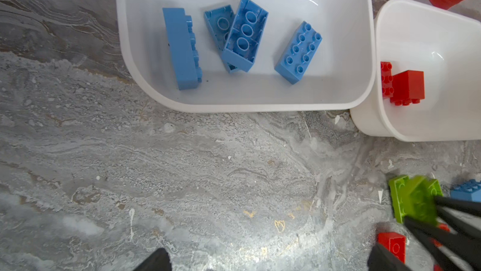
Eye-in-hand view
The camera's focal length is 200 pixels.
Q1. If the camera image were flipped horizontally, on which side of the small square red plastic brick at pixel [392, 239] would the blue brick at pixel [179, 21] appear, right or left?
A1. Right.

Q2. A helper must lay a rope straight from the camera to one object. Which requires the shortest rope, the red lego at pixel [408, 81] or the blue brick at pixel [179, 21]?
A2. The blue brick.

Q3. With the camera looking straight north, which compass direction, east or west, leads from the blue brick at pixel [179, 21] toward the small square red plastic brick at pixel [392, 239]?
A3. East.

Q4. Which side of the photo is the red lego at pixel [408, 81] not on, left or right?
A4. Left.

